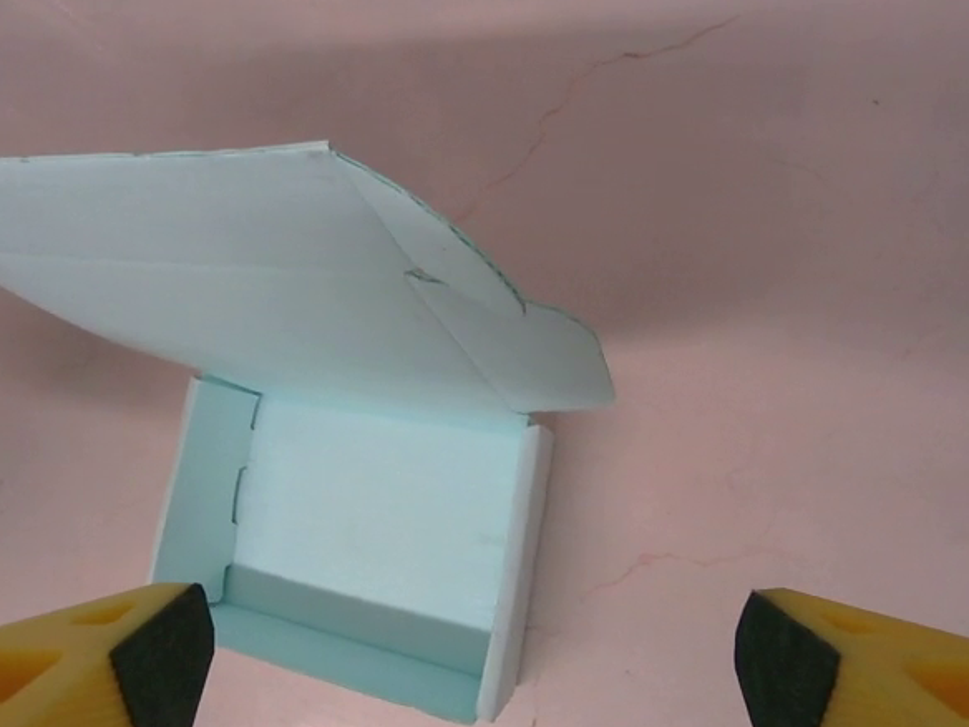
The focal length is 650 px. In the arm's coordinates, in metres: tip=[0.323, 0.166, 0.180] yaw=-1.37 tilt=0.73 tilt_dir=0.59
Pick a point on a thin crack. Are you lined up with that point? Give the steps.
Thin crack: at (594, 67)
Going straight down, the gripper lands at: (613, 555)
Offset right in the image ~ 0.002 m
Offset up in the image ~ 0.209 m
Image right, in the arm's axes = (cos(yaw), sin(yaw)) = (cos(-1.37), sin(-1.37)) = (0.199, -0.980)
Image up, in the arm's axes = (-sin(yaw), cos(yaw)) = (0.980, 0.199)
Move = offset right * image right + offset up * image up = 0.002 * (0.199, -0.980) + 0.209 * (0.980, 0.199) = (0.205, 0.040) m
Goal = tip + move = (0.323, 0.166) + (0.205, 0.040) = (0.528, 0.206) m
Distance to move = sqrt(0.205**2 + 0.040**2) = 0.209 m
Lined up (within 0.02 m)? 0.209 >= 0.02, so no
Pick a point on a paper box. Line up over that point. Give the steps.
Paper box: at (359, 487)
Going straight down, the gripper lands at: (613, 555)
Offset right in the image ~ -0.109 m
Offset up in the image ~ 0.027 m
Image right, in the arm's axes = (cos(yaw), sin(yaw)) = (cos(-1.37), sin(-1.37)) = (0.199, -0.980)
Image up, in the arm's axes = (-sin(yaw), cos(yaw)) = (0.980, 0.199)
Move = offset right * image right + offset up * image up = -0.109 * (0.199, -0.980) + 0.027 * (0.980, 0.199) = (0.005, 0.112) m
Goal = tip + move = (0.323, 0.166) + (0.005, 0.112) = (0.328, 0.278) m
Distance to move = sqrt(0.005**2 + 0.112**2) = 0.112 m
Lined up before moving (within 0.02 m)? 0.112 >= 0.02, so no
